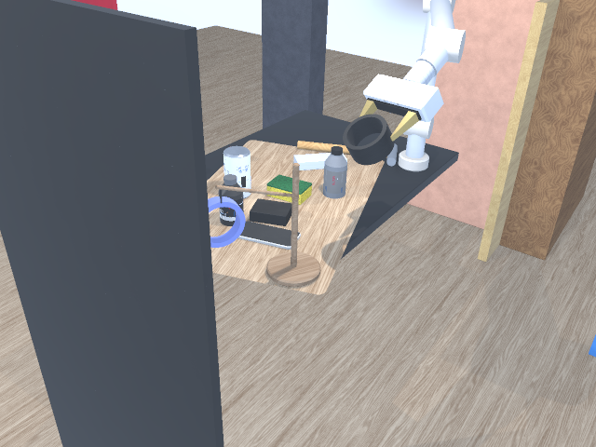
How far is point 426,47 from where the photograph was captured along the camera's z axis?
1174mm

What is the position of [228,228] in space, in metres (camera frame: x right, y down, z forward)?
(-0.161, 0.012, 1.322)

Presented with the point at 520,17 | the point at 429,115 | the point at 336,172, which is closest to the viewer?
the point at 429,115

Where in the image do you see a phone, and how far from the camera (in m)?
(267, 235), 1.287 m

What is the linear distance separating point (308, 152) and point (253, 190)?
27.35 inches

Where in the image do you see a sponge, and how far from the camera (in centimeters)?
(286, 186), 143.4 centimeters

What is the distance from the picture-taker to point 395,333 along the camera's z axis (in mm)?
2368

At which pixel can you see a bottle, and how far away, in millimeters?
(335, 174), 1424 millimeters

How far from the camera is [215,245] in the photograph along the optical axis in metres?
1.065

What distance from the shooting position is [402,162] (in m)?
1.614

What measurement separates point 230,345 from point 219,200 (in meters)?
1.376

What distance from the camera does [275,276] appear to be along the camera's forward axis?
114.4 centimetres

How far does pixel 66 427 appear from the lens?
1516 mm

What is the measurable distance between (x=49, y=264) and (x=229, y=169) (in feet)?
1.518

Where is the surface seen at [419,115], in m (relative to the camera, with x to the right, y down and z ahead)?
(0.238, -0.213, 1.102)

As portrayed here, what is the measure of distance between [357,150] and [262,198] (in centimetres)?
41.7

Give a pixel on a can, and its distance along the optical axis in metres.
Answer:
(238, 166), 1.391 metres

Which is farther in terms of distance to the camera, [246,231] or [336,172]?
[336,172]

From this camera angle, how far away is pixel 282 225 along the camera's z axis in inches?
52.63

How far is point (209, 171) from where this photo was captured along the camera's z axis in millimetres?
1576

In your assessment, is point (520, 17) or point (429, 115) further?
point (520, 17)
